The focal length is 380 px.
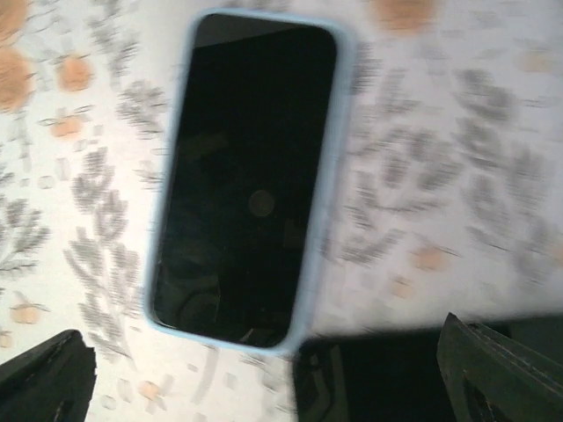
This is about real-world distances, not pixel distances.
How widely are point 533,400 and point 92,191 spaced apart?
0.188 metres

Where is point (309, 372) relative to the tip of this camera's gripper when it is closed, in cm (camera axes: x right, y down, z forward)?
(1.5, 4.1, 8.2)

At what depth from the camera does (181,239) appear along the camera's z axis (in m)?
0.177

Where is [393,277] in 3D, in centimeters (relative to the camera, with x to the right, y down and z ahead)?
(5.2, 3.1, 17.7)

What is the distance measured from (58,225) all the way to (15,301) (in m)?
0.047

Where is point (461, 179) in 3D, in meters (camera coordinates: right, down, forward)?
(0.082, -0.014, 0.175)

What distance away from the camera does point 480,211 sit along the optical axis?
0.174 m

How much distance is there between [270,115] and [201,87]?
1.38 inches

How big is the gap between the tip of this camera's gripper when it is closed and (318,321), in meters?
0.088

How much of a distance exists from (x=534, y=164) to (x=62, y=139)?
225 mm

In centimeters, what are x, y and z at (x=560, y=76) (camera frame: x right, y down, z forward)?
(12.4, -6.0, 17.2)

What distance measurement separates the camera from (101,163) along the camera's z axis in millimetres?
185

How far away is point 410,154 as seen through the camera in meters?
0.176

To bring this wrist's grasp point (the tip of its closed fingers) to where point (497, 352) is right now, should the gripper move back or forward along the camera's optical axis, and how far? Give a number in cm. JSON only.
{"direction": "back", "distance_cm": 1.9}

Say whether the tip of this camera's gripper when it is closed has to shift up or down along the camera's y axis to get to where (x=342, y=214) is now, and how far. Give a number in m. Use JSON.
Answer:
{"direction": "up", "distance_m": 0.033}

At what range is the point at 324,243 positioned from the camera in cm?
17.9

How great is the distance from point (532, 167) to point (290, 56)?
0.119 metres

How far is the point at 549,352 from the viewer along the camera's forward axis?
0.556ft

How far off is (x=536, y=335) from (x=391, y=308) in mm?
63

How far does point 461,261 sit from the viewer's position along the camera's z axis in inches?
6.90

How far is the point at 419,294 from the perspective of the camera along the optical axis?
0.579 feet

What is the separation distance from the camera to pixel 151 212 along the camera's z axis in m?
0.184
